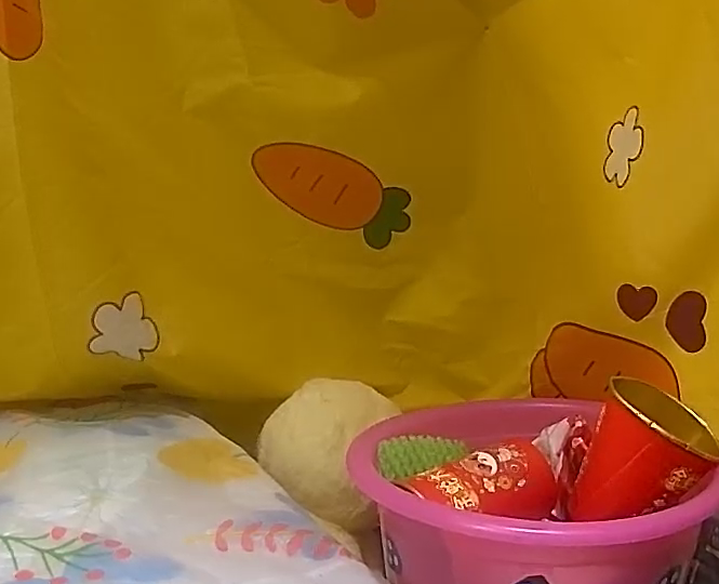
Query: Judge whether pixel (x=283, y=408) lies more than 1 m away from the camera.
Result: nope
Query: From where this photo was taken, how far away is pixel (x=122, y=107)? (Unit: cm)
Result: 56.3 cm
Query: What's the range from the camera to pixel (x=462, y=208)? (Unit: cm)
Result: 71.1 cm
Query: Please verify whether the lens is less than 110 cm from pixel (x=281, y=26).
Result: yep
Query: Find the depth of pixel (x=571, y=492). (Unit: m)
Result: 0.382 m
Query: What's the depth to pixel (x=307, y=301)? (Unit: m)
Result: 0.688 m
